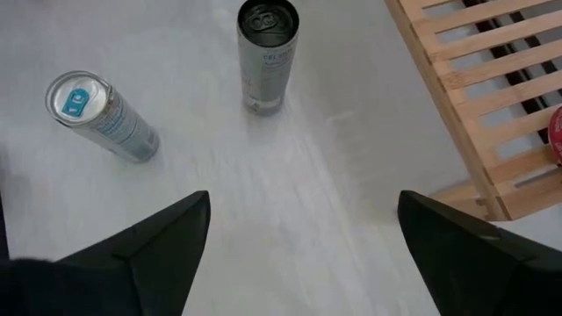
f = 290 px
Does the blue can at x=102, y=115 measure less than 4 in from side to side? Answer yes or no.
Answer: Yes.
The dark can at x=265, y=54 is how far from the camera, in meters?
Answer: 0.259 m.
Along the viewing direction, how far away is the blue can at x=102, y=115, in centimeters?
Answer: 24.6 cm.
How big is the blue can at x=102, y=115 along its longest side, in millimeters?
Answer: 135 mm.
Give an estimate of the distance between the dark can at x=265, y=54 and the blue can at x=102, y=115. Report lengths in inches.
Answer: 6.0 in.
